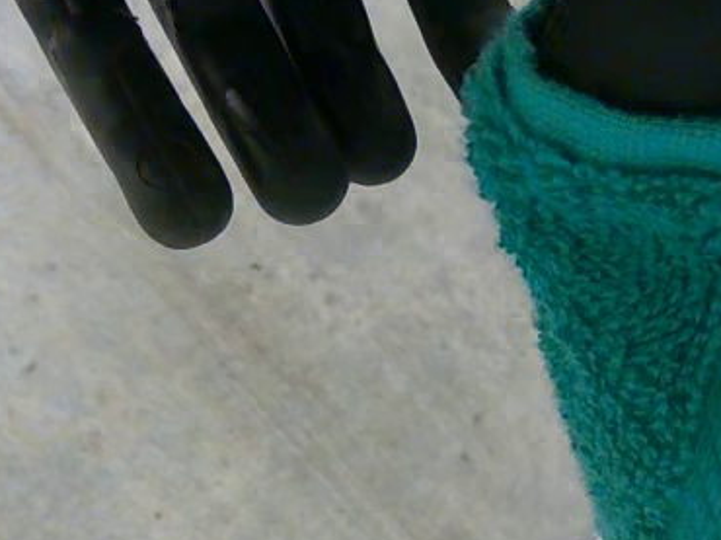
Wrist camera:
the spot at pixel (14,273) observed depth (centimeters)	69.9
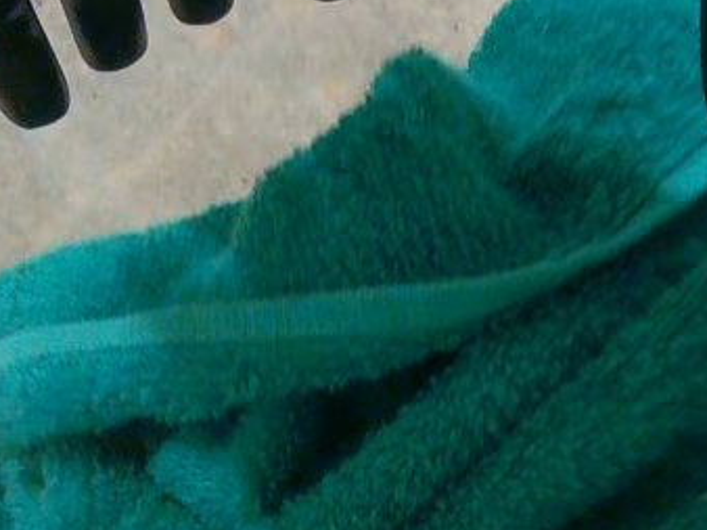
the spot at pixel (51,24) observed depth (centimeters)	47.3
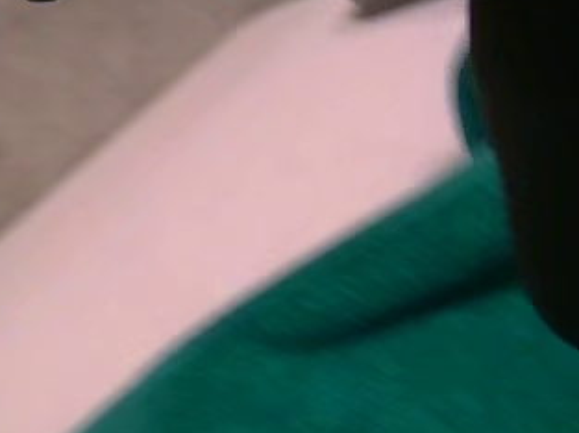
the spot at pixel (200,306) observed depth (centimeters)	37.3
